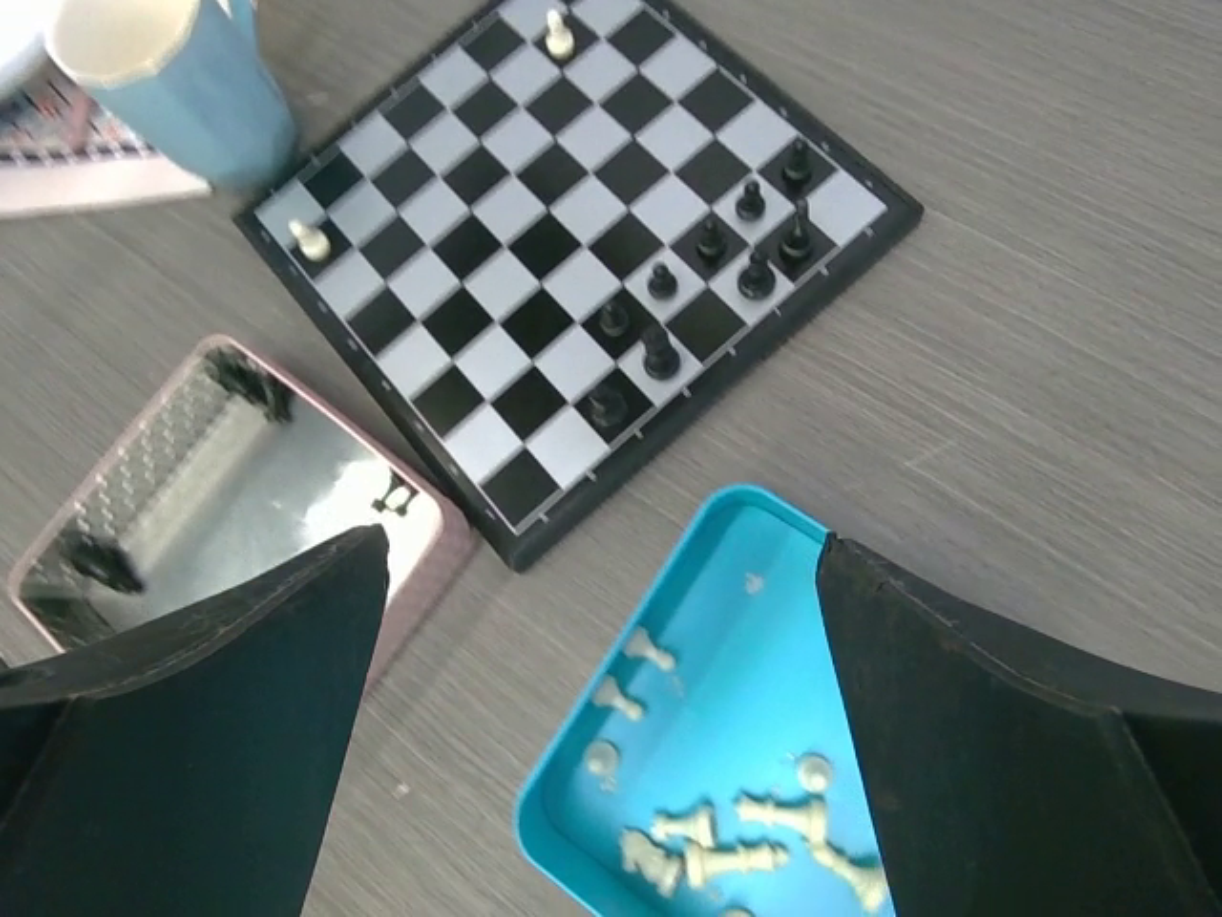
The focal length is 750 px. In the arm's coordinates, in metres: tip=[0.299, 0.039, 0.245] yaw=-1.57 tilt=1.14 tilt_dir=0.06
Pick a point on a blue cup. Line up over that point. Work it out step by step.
Blue cup: at (176, 67)
Where the gripper would land: (670, 614)
Error right in the picture ≈ -0.233 m
Error up in the picture ≈ 0.258 m
Picture right, in the arm's axes = (cos(yaw), sin(yaw)) = (cos(-1.57), sin(-1.57)) = (0.001, -1.000)
Picture up, in the arm's axes = (-sin(yaw), cos(yaw)) = (1.000, 0.001)
Move = error right · picture right + error up · picture up = -0.233 · (0.001, -1.000) + 0.258 · (1.000, 0.001) = (0.258, 0.233) m
Goal = tip + move = (0.299, 0.039) + (0.258, 0.233) = (0.557, 0.272) m
Distance to move = √(0.258² + 0.233²) = 0.348 m
Lined up already (within 0.02 m)? 0.348 ≥ 0.02, so no
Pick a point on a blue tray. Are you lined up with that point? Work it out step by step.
Blue tray: at (749, 702)
Where the gripper would land: (670, 614)
Error right in the picture ≈ 0.037 m
Error up in the picture ≈ -0.041 m
Picture right, in the arm's axes = (cos(yaw), sin(yaw)) = (cos(-1.57), sin(-1.57)) = (0.001, -1.000)
Picture up, in the arm's axes = (-sin(yaw), cos(yaw)) = (1.000, 0.001)
Move = error right · picture right + error up · picture up = 0.037 · (0.001, -1.000) + (-0.041) · (1.000, 0.001) = (-0.041, -0.037) m
Goal = tip + move = (0.299, 0.039) + (-0.041, -0.037) = (0.258, 0.002) m
Distance to move = √((-0.041)² + (-0.037)²) = 0.055 m
Lined up (within 0.02 m)? 0.055 ≥ 0.02, so no
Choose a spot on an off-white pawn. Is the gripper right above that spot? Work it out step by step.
Off-white pawn: at (312, 239)
Where the gripper would land: (670, 614)
Error right in the picture ≈ -0.200 m
Error up in the picture ≈ 0.209 m
Picture right, in the arm's axes = (cos(yaw), sin(yaw)) = (cos(-1.57), sin(-1.57)) = (0.001, -1.000)
Picture up, in the arm's axes = (-sin(yaw), cos(yaw)) = (1.000, 0.001)
Move = error right · picture right + error up · picture up = -0.200 · (0.001, -1.000) + 0.209 · (1.000, 0.001) = (0.209, 0.200) m
Goal = tip + move = (0.299, 0.039) + (0.209, 0.200) = (0.508, 0.239) m
Distance to move = √(0.209² + 0.200²) = 0.289 m
Lined up (within 0.02 m)? 0.289 ≥ 0.02, so no
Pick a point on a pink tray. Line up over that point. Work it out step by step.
Pink tray: at (218, 486)
Where the gripper would land: (670, 614)
Error right in the picture ≈ -0.254 m
Error up in the picture ≈ 0.071 m
Picture right, in the arm's axes = (cos(yaw), sin(yaw)) = (cos(-1.57), sin(-1.57)) = (0.001, -1.000)
Picture up, in the arm's axes = (-sin(yaw), cos(yaw)) = (1.000, 0.001)
Move = error right · picture right + error up · picture up = -0.254 · (0.001, -1.000) + 0.071 · (1.000, 0.001) = (0.071, 0.254) m
Goal = tip + move = (0.299, 0.039) + (0.071, 0.254) = (0.370, 0.293) m
Distance to move = √(0.071² + 0.254²) = 0.264 m
Lined up already (within 0.02 m)? 0.264 ≥ 0.02, so no
